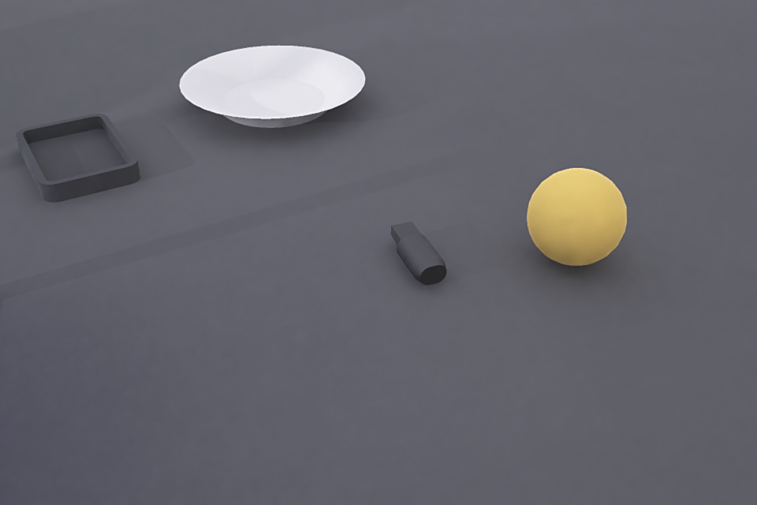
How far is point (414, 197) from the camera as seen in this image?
1.748 ft

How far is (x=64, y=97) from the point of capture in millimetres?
654

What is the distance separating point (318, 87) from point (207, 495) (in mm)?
403

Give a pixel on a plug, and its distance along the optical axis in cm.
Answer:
[418,254], 45.4 cm

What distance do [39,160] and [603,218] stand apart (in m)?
0.373

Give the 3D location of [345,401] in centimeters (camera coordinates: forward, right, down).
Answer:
(38.1, -1.5, 6.8)

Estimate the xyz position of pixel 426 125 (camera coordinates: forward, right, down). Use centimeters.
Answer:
(61.9, 3.6, -9.5)

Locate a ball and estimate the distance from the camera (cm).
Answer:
[576, 216], 43.7 cm

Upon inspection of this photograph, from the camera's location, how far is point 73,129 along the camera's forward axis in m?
0.594

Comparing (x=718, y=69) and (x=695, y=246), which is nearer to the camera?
(x=695, y=246)

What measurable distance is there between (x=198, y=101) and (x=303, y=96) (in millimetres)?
86

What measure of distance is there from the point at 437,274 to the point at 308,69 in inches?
11.57

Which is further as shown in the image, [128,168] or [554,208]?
[128,168]

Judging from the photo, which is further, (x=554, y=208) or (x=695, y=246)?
(x=695, y=246)

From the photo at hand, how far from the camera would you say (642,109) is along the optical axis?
0.648 metres

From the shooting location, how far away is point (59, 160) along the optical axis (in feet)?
1.845

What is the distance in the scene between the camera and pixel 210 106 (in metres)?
0.608

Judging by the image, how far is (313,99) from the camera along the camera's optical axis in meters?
0.646

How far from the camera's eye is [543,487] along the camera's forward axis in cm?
34.2
